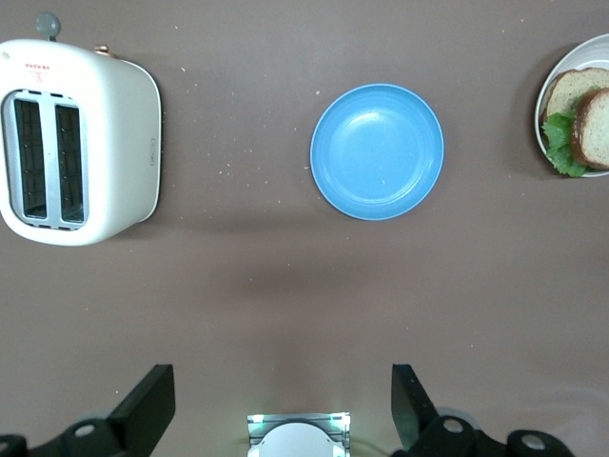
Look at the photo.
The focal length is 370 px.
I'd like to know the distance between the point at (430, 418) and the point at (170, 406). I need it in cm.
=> The distance is about 10.0 cm.
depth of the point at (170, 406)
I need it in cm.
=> Around 14.8 cm.
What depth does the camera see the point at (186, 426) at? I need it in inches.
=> It's 27.5 in away.
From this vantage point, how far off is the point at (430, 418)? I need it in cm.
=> I'd say 11.3 cm.
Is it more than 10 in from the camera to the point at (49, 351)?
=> yes
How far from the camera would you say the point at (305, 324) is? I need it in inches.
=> I'd estimate 25.4 in.
